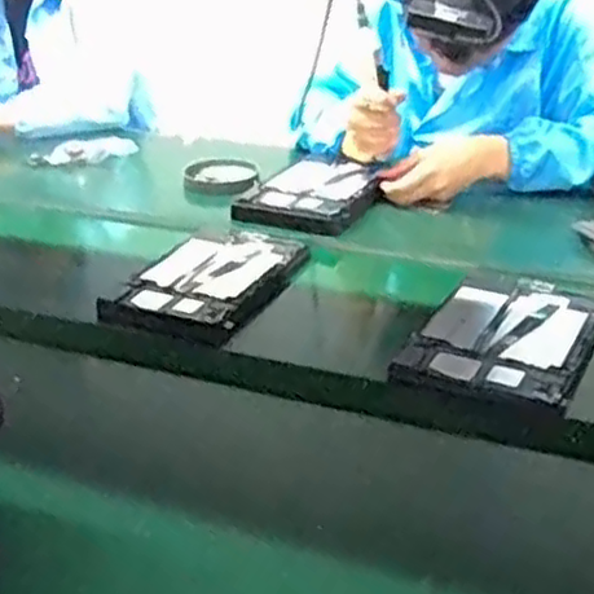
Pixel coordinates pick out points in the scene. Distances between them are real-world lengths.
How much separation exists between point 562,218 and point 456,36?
29.9cm

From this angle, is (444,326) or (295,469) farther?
(444,326)

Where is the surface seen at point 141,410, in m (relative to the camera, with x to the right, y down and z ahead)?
(-0.149, 0.109, 0.776)

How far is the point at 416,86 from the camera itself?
1.45m

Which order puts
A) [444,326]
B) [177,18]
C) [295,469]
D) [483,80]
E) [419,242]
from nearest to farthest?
[295,469] < [444,326] < [419,242] < [483,80] < [177,18]

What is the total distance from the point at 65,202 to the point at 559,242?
0.82 metres

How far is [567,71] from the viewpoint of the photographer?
1390 millimetres

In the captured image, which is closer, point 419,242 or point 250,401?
point 250,401

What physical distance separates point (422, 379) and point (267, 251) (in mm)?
331

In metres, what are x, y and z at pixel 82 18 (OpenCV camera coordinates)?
(-0.448, -0.578, 1.720)

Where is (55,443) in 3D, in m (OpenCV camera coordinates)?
(-0.232, 0.140, 0.770)

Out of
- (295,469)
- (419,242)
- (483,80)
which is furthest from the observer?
(483,80)

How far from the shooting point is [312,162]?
1.30 meters

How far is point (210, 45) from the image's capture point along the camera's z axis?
1.76 m

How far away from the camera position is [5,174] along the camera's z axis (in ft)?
4.83

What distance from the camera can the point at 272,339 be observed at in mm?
1270

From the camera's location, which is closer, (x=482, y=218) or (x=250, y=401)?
(x=250, y=401)

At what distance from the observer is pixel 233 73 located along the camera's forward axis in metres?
1.78

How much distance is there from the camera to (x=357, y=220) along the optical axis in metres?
1.15

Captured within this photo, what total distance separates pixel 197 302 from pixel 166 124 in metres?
1.02

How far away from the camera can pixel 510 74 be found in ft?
4.61

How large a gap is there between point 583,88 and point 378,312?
47.8 cm

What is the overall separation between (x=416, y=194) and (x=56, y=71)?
931 mm
